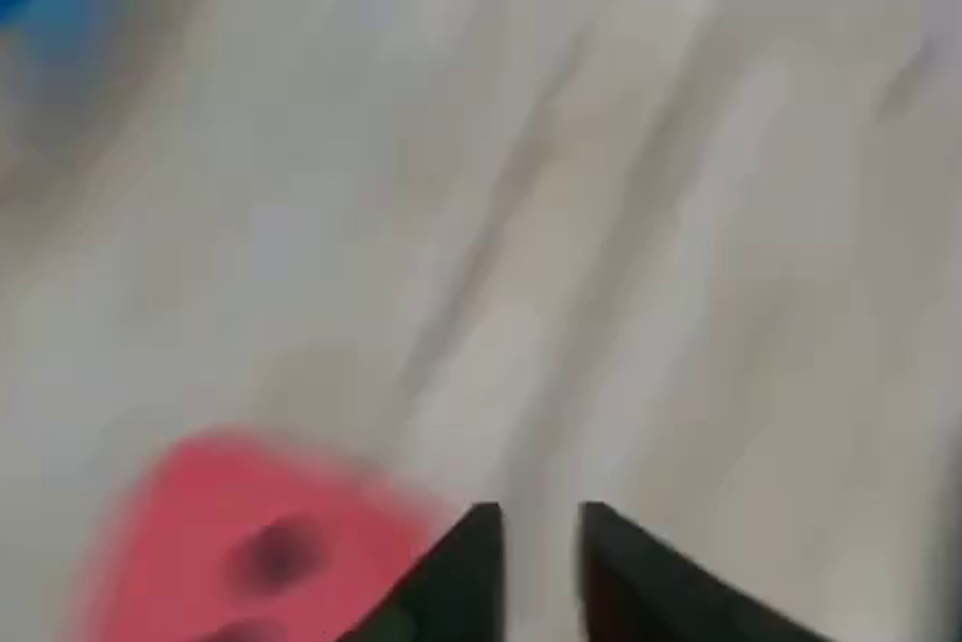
<question>I need to point straight at the die at (236, 581). How much left/right, how much up/down?</question>
<answer>92 mm to the left / 88 mm down</answer>
<question>How far must the jaws travel forward to reach the level of the die at (236, 581)?</question>
<answer>about 114 mm</answer>
